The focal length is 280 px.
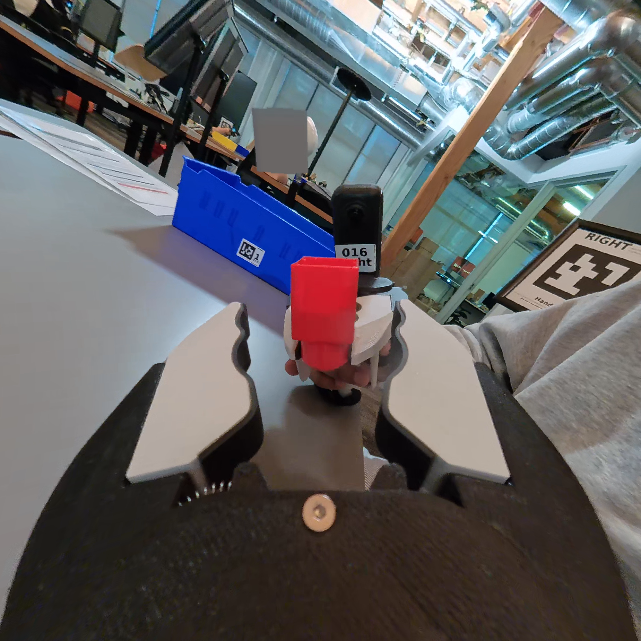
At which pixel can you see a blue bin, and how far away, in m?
(243, 227), 0.431 m

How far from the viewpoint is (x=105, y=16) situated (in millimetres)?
2330

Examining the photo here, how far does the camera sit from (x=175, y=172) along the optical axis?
2.816m

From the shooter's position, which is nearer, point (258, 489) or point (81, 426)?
point (258, 489)

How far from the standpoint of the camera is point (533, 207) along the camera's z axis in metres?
3.385

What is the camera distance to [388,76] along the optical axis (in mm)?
4316

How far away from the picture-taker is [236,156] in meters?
3.643

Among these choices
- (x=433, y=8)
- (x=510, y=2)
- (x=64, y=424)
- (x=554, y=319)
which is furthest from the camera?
(x=433, y=8)

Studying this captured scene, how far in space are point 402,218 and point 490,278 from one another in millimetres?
2202

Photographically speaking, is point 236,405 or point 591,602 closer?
point 591,602

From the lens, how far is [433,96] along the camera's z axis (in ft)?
13.174

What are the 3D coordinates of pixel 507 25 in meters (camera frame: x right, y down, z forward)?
(1.436, -2.255, 2.139)

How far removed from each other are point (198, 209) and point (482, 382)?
1.511 ft

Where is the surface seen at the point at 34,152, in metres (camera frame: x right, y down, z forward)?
(-0.400, -0.234, 0.397)

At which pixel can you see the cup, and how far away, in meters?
(323, 303), 0.133 meters

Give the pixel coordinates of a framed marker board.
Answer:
(585, 273)

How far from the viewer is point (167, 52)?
87.6cm

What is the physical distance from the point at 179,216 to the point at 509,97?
3.139m

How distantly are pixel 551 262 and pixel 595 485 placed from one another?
76.5 cm

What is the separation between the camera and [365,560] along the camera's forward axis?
44 mm
